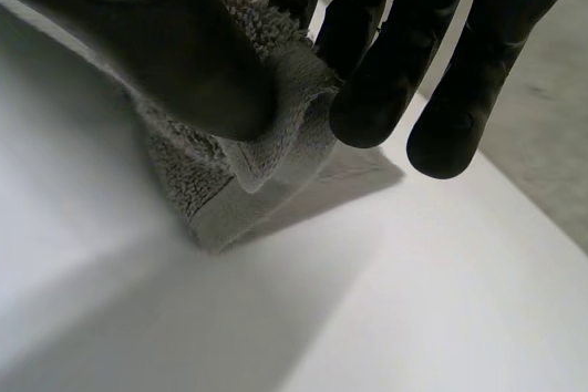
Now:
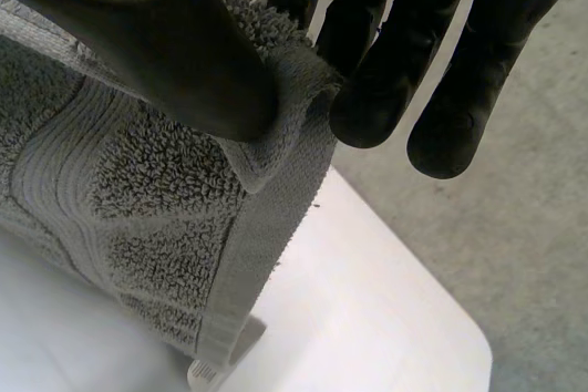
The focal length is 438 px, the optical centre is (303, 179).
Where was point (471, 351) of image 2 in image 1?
[584, 278]
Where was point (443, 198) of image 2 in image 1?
[541, 101]
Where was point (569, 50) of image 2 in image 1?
out of view
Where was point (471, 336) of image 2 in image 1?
[579, 262]
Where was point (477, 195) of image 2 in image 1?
[587, 93]
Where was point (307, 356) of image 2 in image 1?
[423, 269]
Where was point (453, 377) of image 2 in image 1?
[576, 304]
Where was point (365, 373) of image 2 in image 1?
[490, 294]
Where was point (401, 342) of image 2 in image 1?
[516, 262]
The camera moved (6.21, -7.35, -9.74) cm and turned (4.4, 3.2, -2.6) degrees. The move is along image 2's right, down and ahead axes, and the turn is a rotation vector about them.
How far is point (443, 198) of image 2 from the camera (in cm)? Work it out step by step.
In image 1: (541, 101)
Lens distortion: small
Corrected for the turn = (541, 101) rotated by (-4.4, -3.2, 2.6) degrees = (511, 147)
Parallax in x = 511 - 443 = 68 px
Pixels from centre = 511 - 303 = 208 px
Depth = (focal length · move right - pixels from centre · move ahead) / parallax = (438 · 6.21 - 208 · (-9.74)) / 68 = (2719.98 - (-2025.92)) / 68 = 4745.9 / 68 = 69.8 cm
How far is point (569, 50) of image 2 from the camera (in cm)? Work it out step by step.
In image 1: out of view, so can't triangulate
Estimated depth ≈ 57.2 cm
